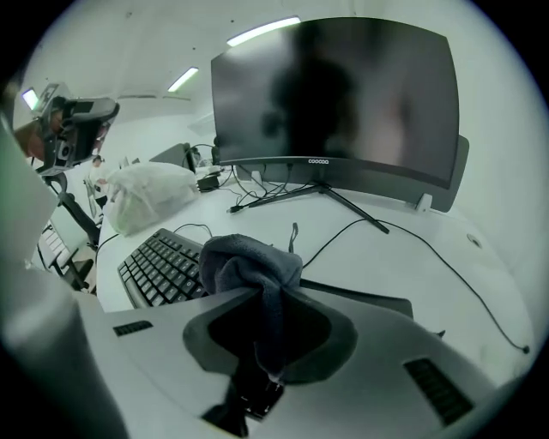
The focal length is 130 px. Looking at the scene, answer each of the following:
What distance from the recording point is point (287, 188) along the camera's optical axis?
42.9 cm

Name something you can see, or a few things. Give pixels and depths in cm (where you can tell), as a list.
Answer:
- dark cloth (251,267): 9.9 cm
- thin cable (437,253)
- curved monitor (343,93)

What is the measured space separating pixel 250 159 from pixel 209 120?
452.6 cm

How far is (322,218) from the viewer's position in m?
0.269

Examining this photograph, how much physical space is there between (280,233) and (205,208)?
0.853 feet

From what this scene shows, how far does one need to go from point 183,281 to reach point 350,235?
0.883 feet

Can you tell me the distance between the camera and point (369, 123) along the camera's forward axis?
17.8 centimetres

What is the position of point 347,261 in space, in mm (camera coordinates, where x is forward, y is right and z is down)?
(172, 107, 58)

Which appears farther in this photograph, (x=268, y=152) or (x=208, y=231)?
(x=268, y=152)

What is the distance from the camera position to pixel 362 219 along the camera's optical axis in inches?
9.91

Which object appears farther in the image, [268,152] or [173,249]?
[268,152]

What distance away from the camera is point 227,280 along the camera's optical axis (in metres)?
0.100

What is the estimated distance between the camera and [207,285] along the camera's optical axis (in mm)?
109

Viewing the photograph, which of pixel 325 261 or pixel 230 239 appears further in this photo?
pixel 325 261

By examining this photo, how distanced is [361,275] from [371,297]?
4.5 centimetres

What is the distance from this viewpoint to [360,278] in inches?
5.76

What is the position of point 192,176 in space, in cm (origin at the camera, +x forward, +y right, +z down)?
(41.2, -30.2, -16.7)

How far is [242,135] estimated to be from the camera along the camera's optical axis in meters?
0.305
